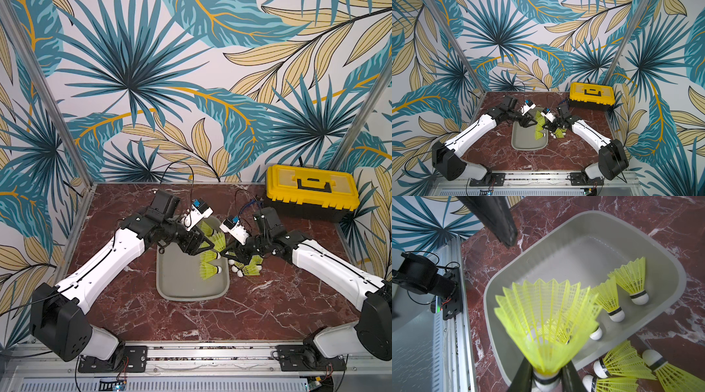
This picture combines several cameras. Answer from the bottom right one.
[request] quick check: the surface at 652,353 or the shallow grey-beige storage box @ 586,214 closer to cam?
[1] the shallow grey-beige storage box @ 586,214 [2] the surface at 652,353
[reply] 2
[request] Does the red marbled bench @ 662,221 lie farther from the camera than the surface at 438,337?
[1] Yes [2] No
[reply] 2
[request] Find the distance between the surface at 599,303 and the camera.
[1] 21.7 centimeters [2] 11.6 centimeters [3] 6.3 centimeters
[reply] 1
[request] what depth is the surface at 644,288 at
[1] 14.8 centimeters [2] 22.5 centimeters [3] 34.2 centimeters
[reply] 2
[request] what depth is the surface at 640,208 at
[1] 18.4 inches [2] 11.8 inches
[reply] 2
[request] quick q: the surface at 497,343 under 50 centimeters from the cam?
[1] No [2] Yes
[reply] 2
